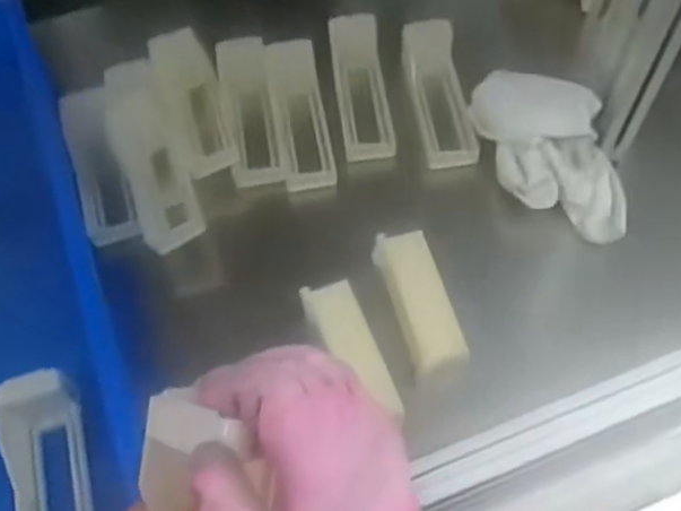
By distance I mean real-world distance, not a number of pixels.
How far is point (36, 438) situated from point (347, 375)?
1.173 feet

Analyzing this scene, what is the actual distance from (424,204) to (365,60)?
17.1 centimetres

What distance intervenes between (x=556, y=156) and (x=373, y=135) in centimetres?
18.5

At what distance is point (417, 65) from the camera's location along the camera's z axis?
71.2 centimetres

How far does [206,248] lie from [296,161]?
0.427 feet

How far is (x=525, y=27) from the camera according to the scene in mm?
846

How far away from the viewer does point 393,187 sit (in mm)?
704

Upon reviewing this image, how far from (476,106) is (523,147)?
0.249 ft

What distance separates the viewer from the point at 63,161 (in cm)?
61.1

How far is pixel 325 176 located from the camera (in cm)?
68.6

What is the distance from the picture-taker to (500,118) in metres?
0.661

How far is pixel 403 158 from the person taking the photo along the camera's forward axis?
2.296 ft

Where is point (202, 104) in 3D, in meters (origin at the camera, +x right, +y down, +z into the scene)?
(-0.140, -0.153, 0.688)

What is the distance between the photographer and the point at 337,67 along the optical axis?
0.724m

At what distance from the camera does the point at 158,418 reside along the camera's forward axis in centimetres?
29.5

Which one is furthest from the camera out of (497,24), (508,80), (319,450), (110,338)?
(497,24)

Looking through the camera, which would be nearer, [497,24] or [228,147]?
[228,147]

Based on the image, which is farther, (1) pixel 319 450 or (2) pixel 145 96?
(2) pixel 145 96

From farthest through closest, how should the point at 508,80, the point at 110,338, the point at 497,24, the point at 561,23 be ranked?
the point at 497,24 → the point at 561,23 → the point at 508,80 → the point at 110,338

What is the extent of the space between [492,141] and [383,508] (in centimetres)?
47.3

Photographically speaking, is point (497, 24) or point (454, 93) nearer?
point (454, 93)

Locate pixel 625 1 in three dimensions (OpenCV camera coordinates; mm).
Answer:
(242, -215, 577)

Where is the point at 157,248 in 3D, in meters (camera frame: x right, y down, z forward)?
(-0.164, -0.007, 0.608)
